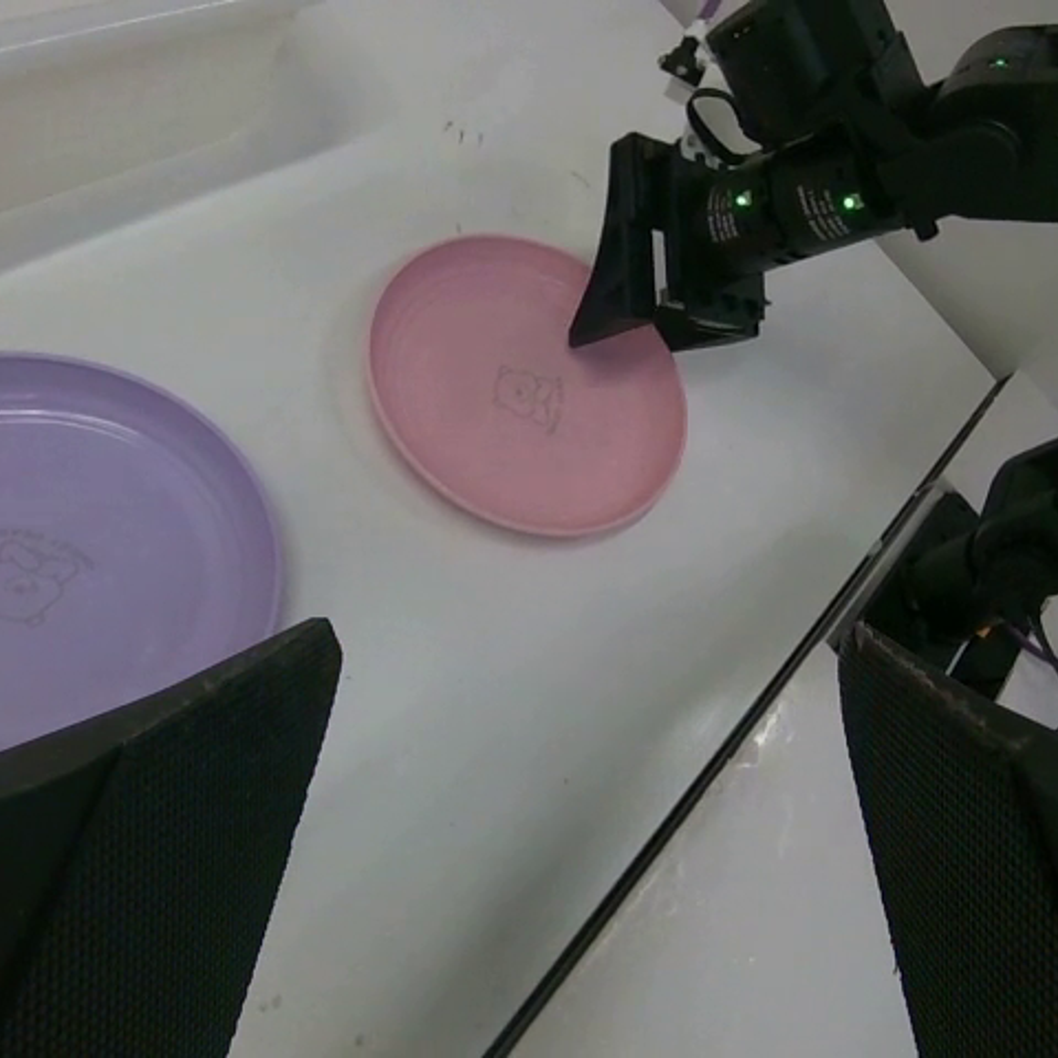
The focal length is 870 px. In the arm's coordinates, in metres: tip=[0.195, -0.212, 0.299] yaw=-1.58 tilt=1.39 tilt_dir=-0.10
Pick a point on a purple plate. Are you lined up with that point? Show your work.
Purple plate: at (95, 538)
Where the gripper would land if lowered straight down: (316, 846)
Error right in the image ≈ -0.117 m
Error up in the image ≈ 0.122 m
Image right, in the arm's axes = (cos(yaw), sin(yaw)) = (cos(-1.58), sin(-1.58)) = (-0.009, -1.000)
Image up, in the arm's axes = (-sin(yaw), cos(yaw)) = (1.000, -0.009)
Move = error right × image right + error up × image up = -0.117 × (-0.009, -1.000) + 0.122 × (1.000, -0.009) = (0.123, 0.116) m
Goal = tip + move = (0.195, -0.212) + (0.123, 0.116) = (0.318, -0.096) m
Distance to move = √(0.123² + 0.116²) = 0.169 m
Lined up (within 0.02 m)? 0.169 ≥ 0.02, so no
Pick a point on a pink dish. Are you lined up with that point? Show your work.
Pink dish: at (552, 439)
Where the gripper would land if lowered straight down: (316, 846)
Error right in the image ≈ 0.098 m
Error up in the image ≈ 0.237 m
Image right, in the arm's axes = (cos(yaw), sin(yaw)) = (cos(-1.58), sin(-1.58)) = (-0.009, -1.000)
Image up, in the arm's axes = (-sin(yaw), cos(yaw)) = (1.000, -0.009)
Move = error right × image right + error up × image up = 0.098 × (-0.009, -1.000) + 0.237 × (1.000, -0.009) = (0.236, -0.100) m
Goal = tip + move = (0.195, -0.212) + (0.236, -0.100) = (0.431, -0.312) m
Distance to move = √(0.236² + (-0.100)²) = 0.256 m
Lined up (within 0.02 m)? 0.256 ≥ 0.02, so no
